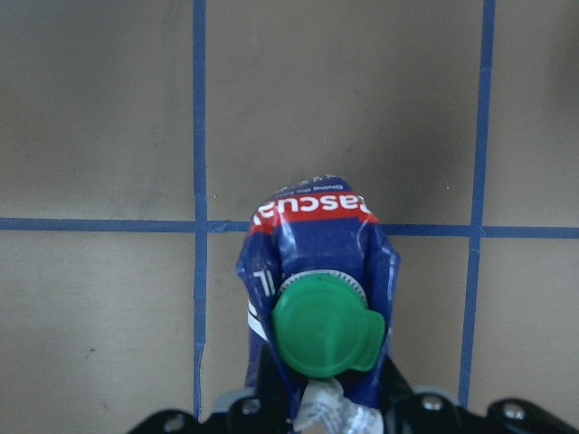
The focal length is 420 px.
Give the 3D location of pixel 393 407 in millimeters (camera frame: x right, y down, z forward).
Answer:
(26, 51, 110)

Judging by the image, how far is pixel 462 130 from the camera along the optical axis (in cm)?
35.6

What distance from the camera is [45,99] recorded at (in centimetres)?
33.9

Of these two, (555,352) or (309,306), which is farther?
(555,352)

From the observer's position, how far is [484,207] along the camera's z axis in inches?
14.33

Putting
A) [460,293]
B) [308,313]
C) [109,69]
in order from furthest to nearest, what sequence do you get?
1. [460,293]
2. [109,69]
3. [308,313]

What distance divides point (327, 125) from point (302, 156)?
0.033 m

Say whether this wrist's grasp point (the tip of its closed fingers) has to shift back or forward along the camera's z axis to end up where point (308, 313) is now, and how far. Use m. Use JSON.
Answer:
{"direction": "back", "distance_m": 0.030}

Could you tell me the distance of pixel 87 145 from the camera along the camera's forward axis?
345 millimetres

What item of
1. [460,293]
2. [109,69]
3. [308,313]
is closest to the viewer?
[308,313]

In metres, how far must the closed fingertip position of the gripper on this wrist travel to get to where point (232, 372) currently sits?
0.236

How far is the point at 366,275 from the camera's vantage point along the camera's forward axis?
0.142 metres

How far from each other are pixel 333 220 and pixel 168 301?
25.9cm

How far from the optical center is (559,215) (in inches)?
14.47

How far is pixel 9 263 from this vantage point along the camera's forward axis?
1.156 feet

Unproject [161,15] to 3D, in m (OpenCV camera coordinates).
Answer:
(-0.107, -0.160, 0.336)

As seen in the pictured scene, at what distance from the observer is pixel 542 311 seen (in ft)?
1.235

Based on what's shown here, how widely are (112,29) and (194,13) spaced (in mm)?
67

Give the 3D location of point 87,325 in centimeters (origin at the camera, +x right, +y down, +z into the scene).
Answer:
(-18.0, 9.7, 36.1)

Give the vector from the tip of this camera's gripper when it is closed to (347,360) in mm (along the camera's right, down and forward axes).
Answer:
(5, -15, -31)

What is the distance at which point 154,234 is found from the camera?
355 mm

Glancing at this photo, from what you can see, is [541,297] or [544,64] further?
[541,297]

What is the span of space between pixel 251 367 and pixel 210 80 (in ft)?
0.848

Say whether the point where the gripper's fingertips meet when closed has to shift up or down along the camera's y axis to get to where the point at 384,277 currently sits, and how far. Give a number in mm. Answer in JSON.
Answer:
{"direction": "up", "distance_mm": 39}

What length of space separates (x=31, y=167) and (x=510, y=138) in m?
0.404

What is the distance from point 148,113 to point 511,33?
30.9 cm

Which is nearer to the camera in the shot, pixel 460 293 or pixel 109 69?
pixel 109 69
